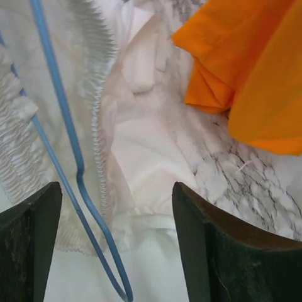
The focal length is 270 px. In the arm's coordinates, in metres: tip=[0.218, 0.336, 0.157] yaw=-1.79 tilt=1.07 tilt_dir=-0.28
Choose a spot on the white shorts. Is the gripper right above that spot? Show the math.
White shorts: pixel (142, 151)
Spot straight below the gripper: (108, 195)
Error right in the picture ≈ 0.037 m
Error up in the picture ≈ 0.048 m
Picture right, in the arm's axes = (cos(yaw), sin(yaw)) = (cos(-1.79), sin(-1.79)) = (-0.217, -0.976)
Picture up, in the arm's axes = (-sin(yaw), cos(yaw)) = (0.976, -0.217)
Move = error right × picture right + error up × picture up = 0.037 × (-0.217, -0.976) + 0.048 × (0.976, -0.217) = (0.039, -0.047) m
Goal = tip + move = (0.218, 0.336) + (0.039, -0.047) = (0.257, 0.289) m
Distance to move = √(0.039² + (-0.047)²) = 0.061 m
Lined up (within 0.02 m)? 0.061 ≥ 0.02, so no
